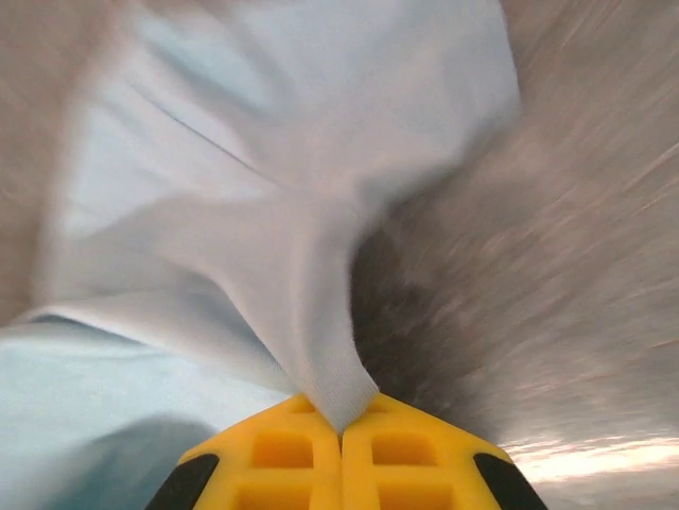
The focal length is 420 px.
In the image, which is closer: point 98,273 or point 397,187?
point 397,187

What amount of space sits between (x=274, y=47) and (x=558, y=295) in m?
0.182

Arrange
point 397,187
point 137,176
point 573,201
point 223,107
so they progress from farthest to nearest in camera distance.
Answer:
point 137,176, point 223,107, point 397,187, point 573,201

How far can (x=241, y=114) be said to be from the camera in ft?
0.723

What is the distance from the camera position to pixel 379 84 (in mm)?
195

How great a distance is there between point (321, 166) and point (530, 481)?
7.12 inches

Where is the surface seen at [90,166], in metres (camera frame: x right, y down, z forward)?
(-0.161, -0.054, 0.262)

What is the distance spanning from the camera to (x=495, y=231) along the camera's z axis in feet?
0.616

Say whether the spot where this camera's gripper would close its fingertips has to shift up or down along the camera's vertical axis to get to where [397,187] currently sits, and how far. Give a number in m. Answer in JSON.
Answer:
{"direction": "up", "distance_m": 0.066}

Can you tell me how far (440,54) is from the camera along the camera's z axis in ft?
0.601

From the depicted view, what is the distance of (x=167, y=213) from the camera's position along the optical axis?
244mm

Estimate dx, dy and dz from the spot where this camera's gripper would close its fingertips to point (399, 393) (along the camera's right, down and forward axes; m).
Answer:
(0.028, 0.037, 0.119)

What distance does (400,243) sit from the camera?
20.4 centimetres

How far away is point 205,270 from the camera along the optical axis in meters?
0.227

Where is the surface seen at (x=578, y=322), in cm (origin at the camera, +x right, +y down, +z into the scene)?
(10.2, 3.1, 18.0)

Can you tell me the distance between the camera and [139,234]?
252 mm

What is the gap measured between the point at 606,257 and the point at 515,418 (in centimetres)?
8.4

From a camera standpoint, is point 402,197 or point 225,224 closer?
point 402,197

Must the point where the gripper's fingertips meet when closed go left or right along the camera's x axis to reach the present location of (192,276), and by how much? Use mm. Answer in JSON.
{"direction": "left", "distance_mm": 85}

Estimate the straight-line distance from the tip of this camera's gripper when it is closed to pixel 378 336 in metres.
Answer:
0.121

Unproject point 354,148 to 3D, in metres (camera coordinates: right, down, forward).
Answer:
(0.005, -0.050, 0.201)

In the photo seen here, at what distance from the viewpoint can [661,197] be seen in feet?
0.540

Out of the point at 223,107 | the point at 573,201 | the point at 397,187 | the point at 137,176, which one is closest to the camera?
the point at 573,201

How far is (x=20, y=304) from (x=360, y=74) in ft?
0.992

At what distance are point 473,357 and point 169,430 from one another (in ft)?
0.571

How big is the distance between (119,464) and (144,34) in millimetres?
250

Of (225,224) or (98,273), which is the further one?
(98,273)
